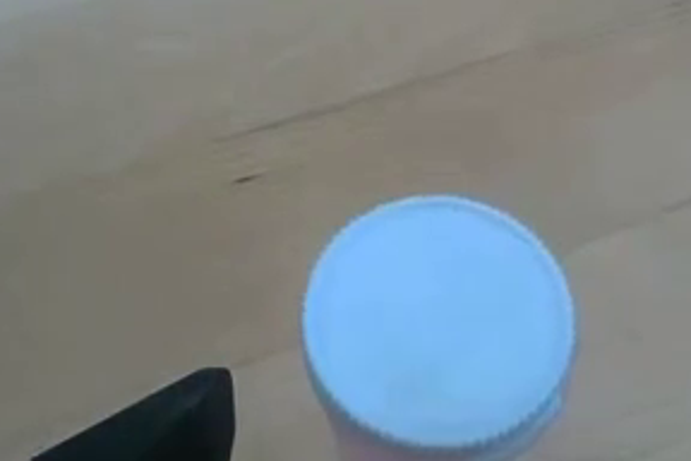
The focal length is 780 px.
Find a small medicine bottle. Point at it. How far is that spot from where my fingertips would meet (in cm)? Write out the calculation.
Where the fingertips would meet: pixel (462, 407), depth ≈ 11.0 cm
Small medicine bottle: pixel (435, 351), depth ≈ 7.3 cm
Forward = object depth - fingertip depth = 7.3 - 11.0 = -3.7 cm
Right of the fingertips ≈ -0.6 cm
Down from the fingertips ≈ -1.2 cm
Total distance = sqrt(forward^2 + right^2 + down^2) = sqrt((-3.7)^2 + (-0.6)^2 + (-1.2)^2) = 3.9 cm
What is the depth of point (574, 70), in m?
0.167
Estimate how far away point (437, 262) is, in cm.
7.7
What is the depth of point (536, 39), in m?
0.171
